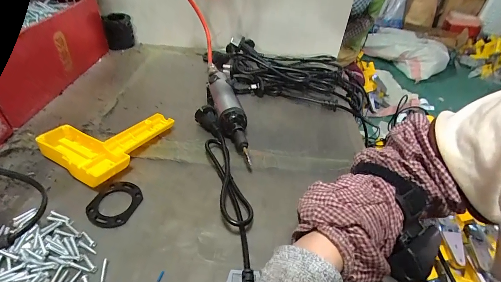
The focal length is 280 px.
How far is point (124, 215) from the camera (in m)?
0.314
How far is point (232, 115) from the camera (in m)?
0.439
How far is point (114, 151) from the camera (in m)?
0.377
